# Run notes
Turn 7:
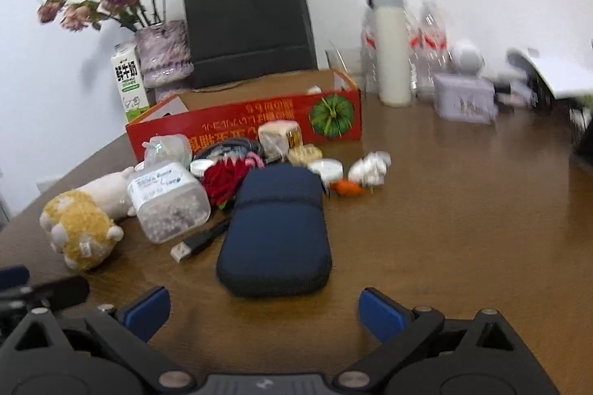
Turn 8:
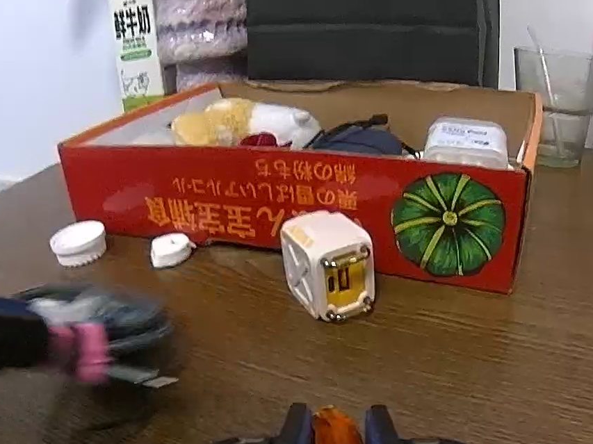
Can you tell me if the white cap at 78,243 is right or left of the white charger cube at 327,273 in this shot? left
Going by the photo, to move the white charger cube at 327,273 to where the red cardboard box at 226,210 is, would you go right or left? left
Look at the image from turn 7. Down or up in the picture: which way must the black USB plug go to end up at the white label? up
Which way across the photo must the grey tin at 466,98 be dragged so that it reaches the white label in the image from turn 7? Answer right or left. left
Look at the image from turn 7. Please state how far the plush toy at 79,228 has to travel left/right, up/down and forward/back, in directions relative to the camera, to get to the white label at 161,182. right by 0.062 m, up by 0.040 m, forward by 0.039 m
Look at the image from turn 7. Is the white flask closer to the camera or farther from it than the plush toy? farther
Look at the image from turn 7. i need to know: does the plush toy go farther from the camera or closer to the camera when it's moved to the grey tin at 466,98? farther
